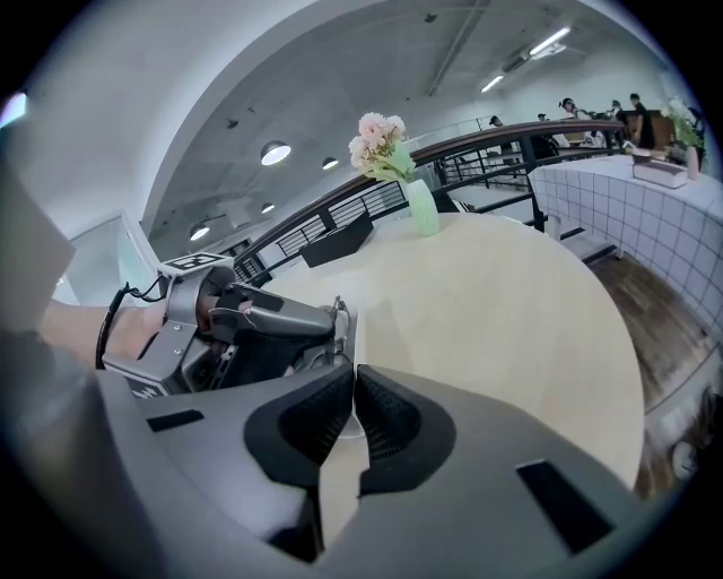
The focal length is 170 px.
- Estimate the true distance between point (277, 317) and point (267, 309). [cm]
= 1
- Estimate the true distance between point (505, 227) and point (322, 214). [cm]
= 91
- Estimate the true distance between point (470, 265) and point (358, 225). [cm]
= 42
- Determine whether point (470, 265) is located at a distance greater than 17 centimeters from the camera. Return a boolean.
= True
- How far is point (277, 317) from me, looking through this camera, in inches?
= 5
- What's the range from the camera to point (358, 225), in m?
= 0.57
